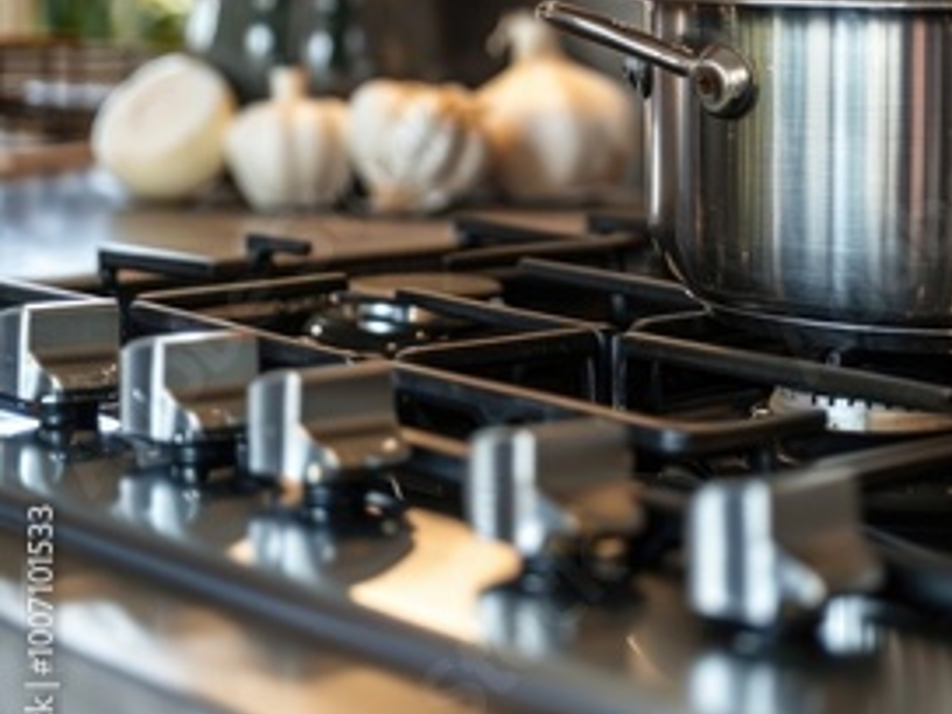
Relative to the camera, the pot side handle @ x=673, y=57 sits at a depth of 1.60 meters.
As far as I can tell, the burner cap @ x=887, y=411 is 1.56 meters from the camera.
